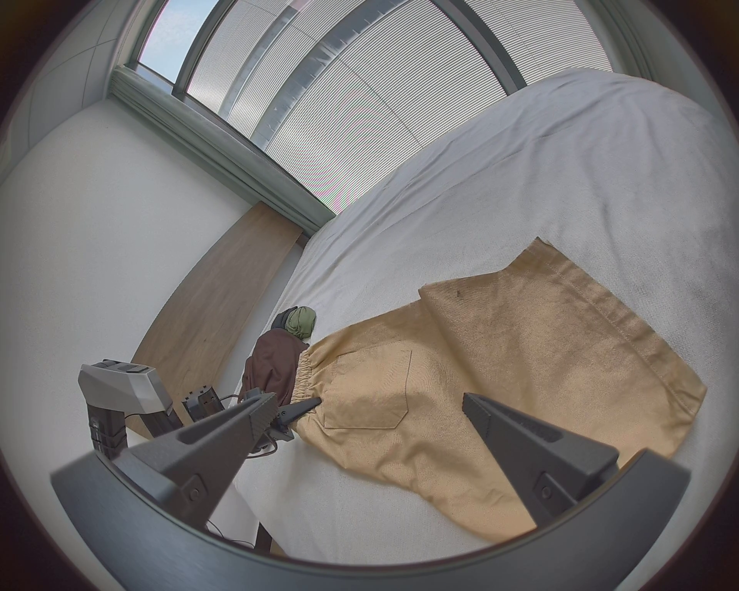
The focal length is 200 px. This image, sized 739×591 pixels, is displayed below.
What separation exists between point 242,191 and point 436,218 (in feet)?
4.653

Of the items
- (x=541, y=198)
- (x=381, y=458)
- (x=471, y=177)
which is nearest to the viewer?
(x=381, y=458)

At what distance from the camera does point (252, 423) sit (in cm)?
6.5

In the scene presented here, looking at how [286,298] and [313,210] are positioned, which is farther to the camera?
[313,210]

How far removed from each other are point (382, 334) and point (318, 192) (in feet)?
4.281

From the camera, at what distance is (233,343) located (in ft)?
2.756

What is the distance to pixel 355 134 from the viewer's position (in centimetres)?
96.9

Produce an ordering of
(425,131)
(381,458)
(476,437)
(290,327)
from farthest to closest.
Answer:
1. (425,131)
2. (290,327)
3. (381,458)
4. (476,437)

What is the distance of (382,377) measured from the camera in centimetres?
24.5

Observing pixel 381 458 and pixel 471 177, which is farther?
pixel 471 177

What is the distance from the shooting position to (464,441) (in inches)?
5.95

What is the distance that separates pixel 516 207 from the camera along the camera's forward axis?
25.9 centimetres

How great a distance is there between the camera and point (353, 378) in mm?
274

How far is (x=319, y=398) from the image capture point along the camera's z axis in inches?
11.41

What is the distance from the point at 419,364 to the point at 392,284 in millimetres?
194

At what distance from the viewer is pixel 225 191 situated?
1.138m

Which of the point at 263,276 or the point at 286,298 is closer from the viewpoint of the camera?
the point at 286,298

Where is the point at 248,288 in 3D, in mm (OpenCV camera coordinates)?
(-660, -41, 1001)

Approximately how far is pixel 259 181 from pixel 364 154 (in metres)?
0.692

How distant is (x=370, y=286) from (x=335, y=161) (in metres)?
1.075

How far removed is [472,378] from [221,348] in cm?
102.0

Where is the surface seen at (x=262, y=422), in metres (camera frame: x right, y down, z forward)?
(-0.047, 0.056, 0.074)

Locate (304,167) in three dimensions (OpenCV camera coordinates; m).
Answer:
(-0.427, -0.851, 1.151)
